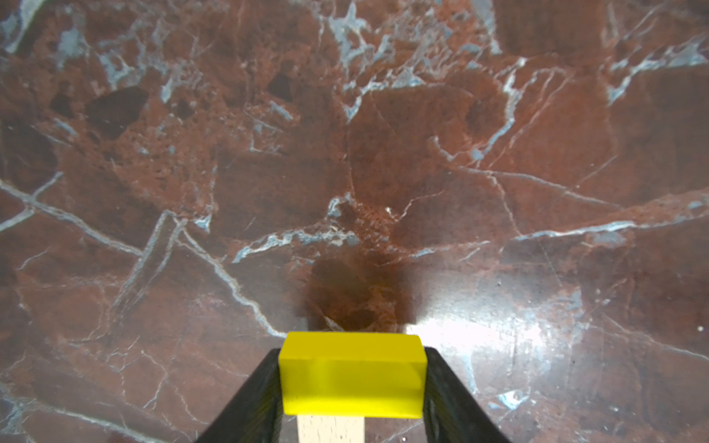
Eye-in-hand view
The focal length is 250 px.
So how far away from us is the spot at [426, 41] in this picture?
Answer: 8.4 centimetres
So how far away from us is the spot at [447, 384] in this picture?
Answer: 7.4 centimetres
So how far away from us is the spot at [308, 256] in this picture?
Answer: 10.5 centimetres
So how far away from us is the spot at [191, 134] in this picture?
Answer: 9.7 centimetres
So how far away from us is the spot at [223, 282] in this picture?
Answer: 11.1 centimetres
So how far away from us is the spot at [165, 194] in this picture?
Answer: 10.4 centimetres
